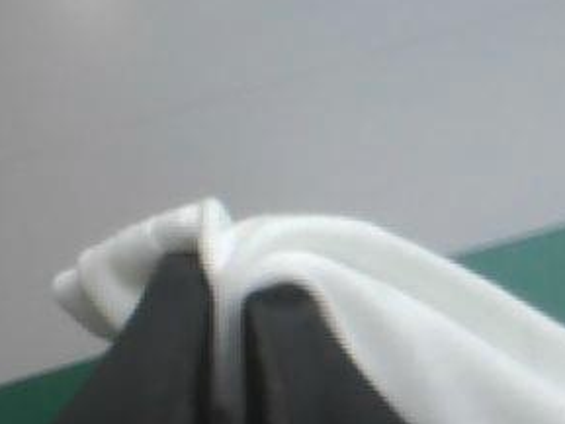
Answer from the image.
The range from the camera to the point at (190, 393) is 3.5 in.
Along the optical axis, the point at (42, 393) is offset behind the T-shirt at (192, 254) by 28.6 in.
The T-shirt at (192, 254) and the point at (42, 393) sit about 30.2 in from each other.
Of the point at (245, 383) and the point at (38, 411), the one sitting further away is the point at (38, 411).
Relative to the camera, the point at (550, 294) sits at a depth of 31.7 in.
The camera sees the point at (120, 399) at a depth of 3.4 in.
